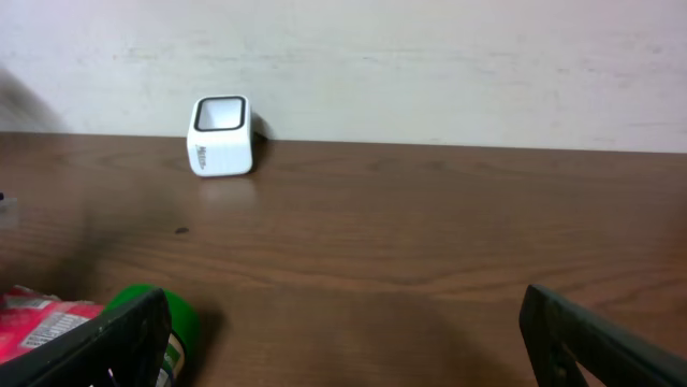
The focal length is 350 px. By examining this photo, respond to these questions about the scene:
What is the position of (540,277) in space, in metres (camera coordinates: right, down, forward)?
(0.191, 0.082, 0.330)

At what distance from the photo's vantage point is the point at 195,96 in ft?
1.967

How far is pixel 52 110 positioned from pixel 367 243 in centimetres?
66.1

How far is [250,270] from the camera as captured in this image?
13.54 inches

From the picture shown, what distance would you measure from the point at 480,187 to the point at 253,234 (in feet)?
1.000

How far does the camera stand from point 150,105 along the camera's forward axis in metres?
0.618

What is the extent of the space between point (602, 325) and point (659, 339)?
11.76 inches

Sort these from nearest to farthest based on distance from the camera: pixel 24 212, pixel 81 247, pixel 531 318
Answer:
pixel 531 318
pixel 81 247
pixel 24 212

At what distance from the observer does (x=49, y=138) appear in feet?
2.116

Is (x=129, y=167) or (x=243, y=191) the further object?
(x=129, y=167)

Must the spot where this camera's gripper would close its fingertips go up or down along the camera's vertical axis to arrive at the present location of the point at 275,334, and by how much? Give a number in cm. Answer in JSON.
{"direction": "down", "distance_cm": 8.0}

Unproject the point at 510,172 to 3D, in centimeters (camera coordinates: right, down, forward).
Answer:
(25.0, -2.9, 51.0)

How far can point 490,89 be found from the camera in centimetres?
54.3

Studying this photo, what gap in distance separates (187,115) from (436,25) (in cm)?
44.2

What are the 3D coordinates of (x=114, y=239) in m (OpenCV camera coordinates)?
(-0.253, 0.053, 0.387)

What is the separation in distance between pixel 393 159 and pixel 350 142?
0.096 metres

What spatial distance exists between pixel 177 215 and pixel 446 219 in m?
0.325

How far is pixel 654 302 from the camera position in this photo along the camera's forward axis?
303 mm

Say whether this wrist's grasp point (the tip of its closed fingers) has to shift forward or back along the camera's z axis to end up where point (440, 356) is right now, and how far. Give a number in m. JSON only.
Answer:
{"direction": "forward", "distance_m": 0.168}

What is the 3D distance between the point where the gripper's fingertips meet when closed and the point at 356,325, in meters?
0.208

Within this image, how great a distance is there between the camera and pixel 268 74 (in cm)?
56.8

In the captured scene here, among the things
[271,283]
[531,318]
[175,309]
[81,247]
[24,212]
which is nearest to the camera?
[531,318]

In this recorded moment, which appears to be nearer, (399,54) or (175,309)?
(175,309)

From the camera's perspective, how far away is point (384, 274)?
0.336 m

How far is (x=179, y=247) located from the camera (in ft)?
1.228

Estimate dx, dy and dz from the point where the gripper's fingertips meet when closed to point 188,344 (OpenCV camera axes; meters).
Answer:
(-0.107, 0.073, 0.150)

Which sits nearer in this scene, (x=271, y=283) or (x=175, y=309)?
(x=175, y=309)
